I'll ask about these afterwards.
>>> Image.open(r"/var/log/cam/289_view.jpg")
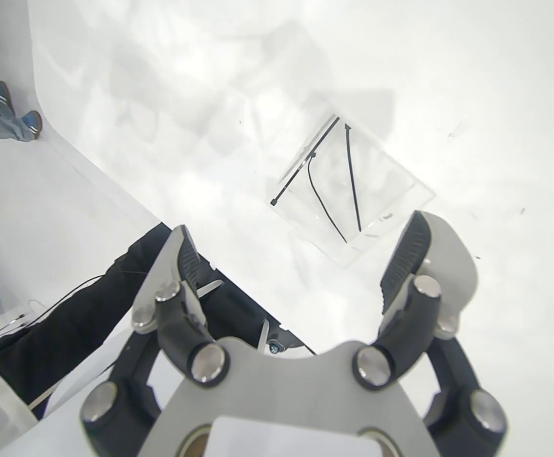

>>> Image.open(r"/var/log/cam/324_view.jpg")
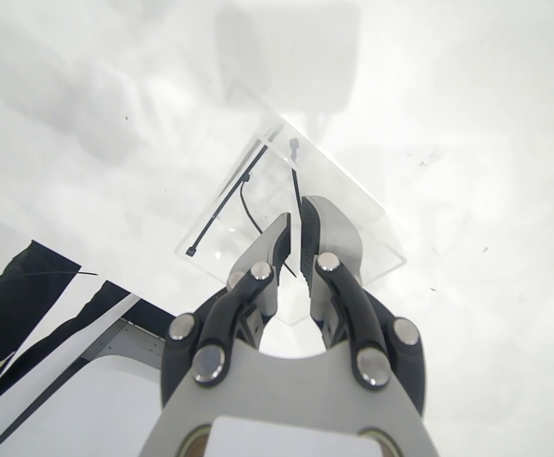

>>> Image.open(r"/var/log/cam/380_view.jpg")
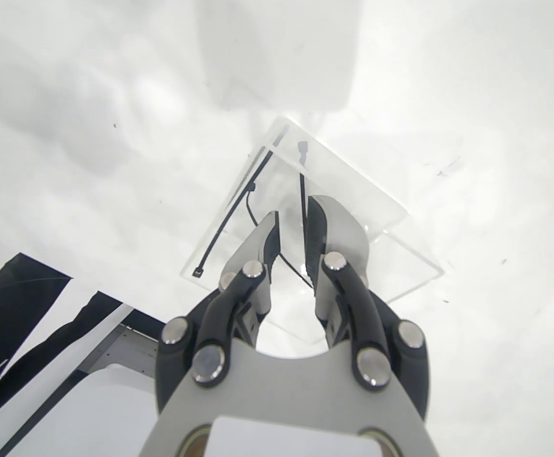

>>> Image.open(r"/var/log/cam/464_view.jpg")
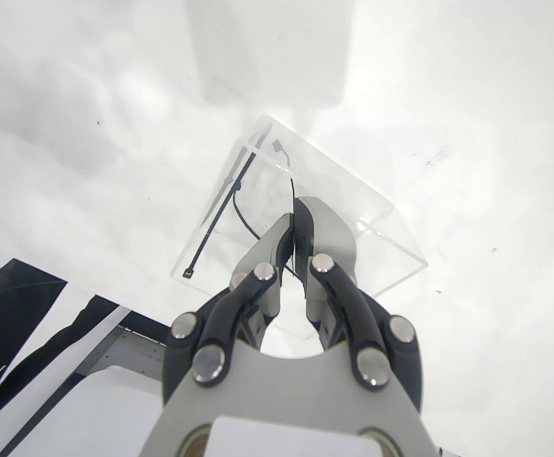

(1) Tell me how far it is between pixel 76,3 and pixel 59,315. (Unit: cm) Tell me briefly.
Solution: Straight-line distance, pixel 76,3 to pixel 59,315: 207.0 centimetres.
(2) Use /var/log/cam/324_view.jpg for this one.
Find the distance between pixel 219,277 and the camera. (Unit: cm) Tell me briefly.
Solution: The distance from the camera to pixel 219,277 is 21.0 centimetres.
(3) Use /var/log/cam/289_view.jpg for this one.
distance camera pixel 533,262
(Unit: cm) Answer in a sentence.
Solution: The distance between the camera and pixel 533,262 comes out to 15.5 centimetres.
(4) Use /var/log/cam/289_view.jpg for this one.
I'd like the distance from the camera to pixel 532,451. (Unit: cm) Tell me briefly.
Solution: The depth of pixel 532,451 is 22.4 centimetres.
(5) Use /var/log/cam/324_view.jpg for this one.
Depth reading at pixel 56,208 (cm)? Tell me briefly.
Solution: Along the camera's viewing axis, pixel 56,208 is 20.5 centimetres out.
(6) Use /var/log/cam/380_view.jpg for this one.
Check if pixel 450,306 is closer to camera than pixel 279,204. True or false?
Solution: false
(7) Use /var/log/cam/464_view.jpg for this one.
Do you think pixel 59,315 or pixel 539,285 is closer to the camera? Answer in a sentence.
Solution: Looking at pixel 59,315 and pixel 539,285, the camera sits closer to pixel 539,285.
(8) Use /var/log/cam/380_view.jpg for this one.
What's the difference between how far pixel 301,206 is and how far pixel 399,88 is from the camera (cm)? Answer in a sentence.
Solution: The depth gap between pixel 399,88 and the farther pixel 301,206 is 4.6 centimetres.
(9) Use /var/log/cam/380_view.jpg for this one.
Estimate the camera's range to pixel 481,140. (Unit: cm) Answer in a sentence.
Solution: The distance between the camera and pixel 481,140 comes out to 9.1 centimetres.
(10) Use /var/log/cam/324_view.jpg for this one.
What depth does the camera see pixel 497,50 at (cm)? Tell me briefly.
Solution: The camera sees pixel 497,50 at a depth of 7.9 centimetres.
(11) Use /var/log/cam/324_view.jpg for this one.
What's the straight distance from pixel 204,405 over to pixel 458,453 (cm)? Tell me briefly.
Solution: The estimated distance from pixel 458,453 to pixel 204,405 is 49.0 centimetres.
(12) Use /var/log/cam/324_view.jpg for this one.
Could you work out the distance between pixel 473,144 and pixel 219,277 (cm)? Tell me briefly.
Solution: From pixel 473,144 to pixel 219,277 it is 20.9 centimetres.
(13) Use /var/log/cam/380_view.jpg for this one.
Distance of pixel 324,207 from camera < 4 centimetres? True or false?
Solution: false
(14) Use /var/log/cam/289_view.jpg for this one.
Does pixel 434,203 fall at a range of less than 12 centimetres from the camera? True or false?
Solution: false
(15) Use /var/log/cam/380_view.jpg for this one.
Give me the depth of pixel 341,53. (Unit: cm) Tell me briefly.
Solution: The picture puts pixel 341,53 at a depth of 8.3 centimetres.
